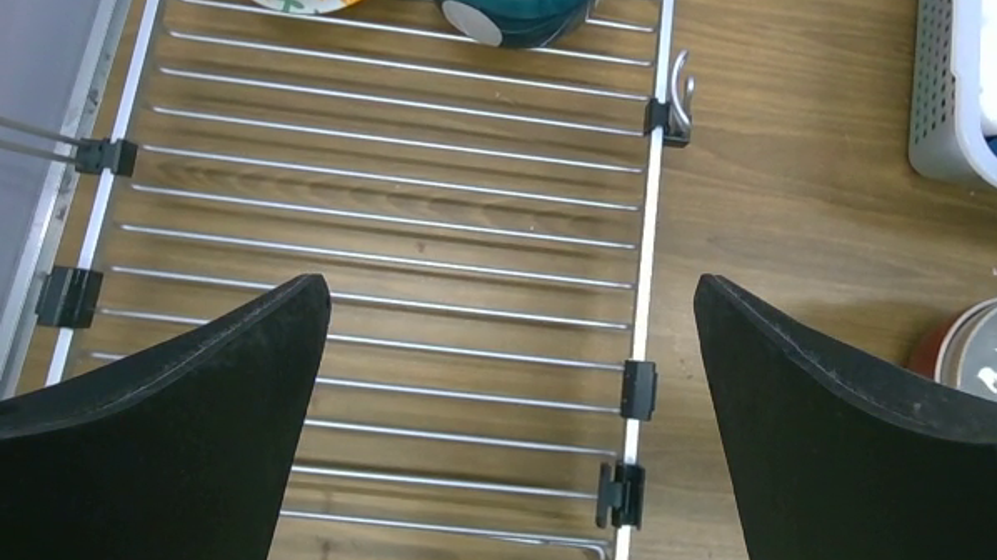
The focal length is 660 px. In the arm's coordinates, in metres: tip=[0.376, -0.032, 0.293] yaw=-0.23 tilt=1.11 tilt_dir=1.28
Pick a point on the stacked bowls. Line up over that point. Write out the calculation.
Stacked bowls: pixel (982, 344)
Where the gripper would land: (477, 340)
Gap right in the picture ≈ 0.274 m
Gap up in the picture ≈ -0.007 m
Picture right, in the arm's axes = (cos(yaw), sin(yaw)) = (cos(-0.23), sin(-0.23)) = (0.974, -0.228)
Picture up, in the arm's axes = (-sin(yaw), cos(yaw)) = (0.228, 0.974)
Move = gap right × picture right + gap up × picture up = 0.274 × (0.974, -0.228) + (-0.007) × (0.228, 0.974) = (0.265, -0.069) m
Goal = tip + move = (0.376, -0.032) + (0.265, -0.069) = (0.641, -0.101) m
Length of the move = √(0.265² + (-0.069)²) = 0.274 m
Lined up before moving (within 0.02 m)? 0.274 ≥ 0.02, so no
